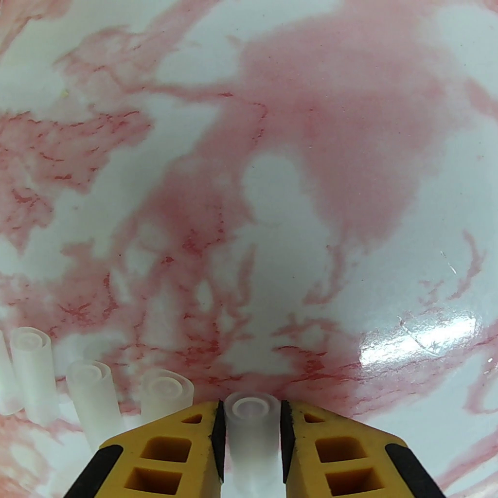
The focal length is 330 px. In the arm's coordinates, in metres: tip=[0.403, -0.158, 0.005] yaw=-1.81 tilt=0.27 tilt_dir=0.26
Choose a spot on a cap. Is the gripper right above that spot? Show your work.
Cap: pixel (252, 428)
Going straight down, the gripper lands at: (233, 402)
Offset right in the image: about 0.006 m
Offset up in the image: about -0.004 m
Image right, in the arm's axes = (cos(yaw), sin(yaw)) = (cos(-1.81), sin(-1.81)) = (-0.237, -0.972)
Image up, in the arm's axes = (-sin(yaw), cos(yaw)) = (0.972, -0.237)
Move = offset right * image right + offset up * image up = 0.006 * (-0.237, -0.972) + (-0.004) * (0.972, -0.237) = (-0.005, -0.005) m
New position = tip + move = (0.403, -0.158) + (-0.005, -0.005) = (0.398, -0.163) m
Length of the move = sqrt((-0.005)^2 + (-0.005)^2) = 0.007 m
Lined up (within 0.02 m)? 0.007 < 0.02, so yes
